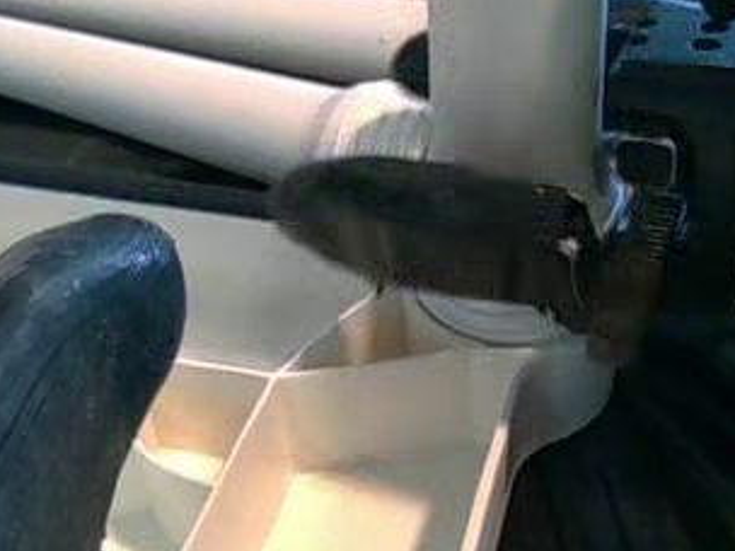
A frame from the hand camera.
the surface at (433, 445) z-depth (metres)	0.210
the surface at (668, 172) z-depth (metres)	0.189
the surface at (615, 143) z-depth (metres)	0.196
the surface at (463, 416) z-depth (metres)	0.207
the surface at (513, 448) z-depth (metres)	0.212
